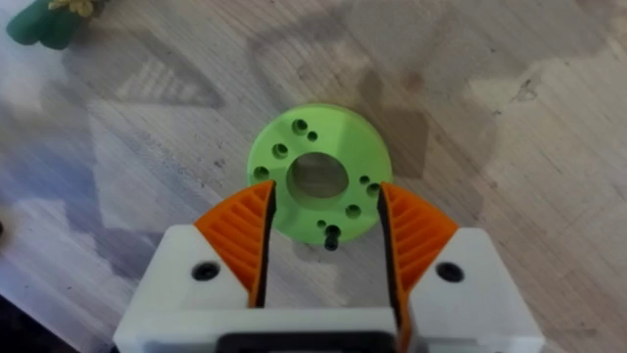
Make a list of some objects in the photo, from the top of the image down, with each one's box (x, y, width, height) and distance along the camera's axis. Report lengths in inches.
- green plastic object: [7, 0, 78, 50], 8.2 in
- green plastic object: [247, 104, 145, 142], 8.1 in
- black screw: [324, 236, 15, 15], 8.9 in

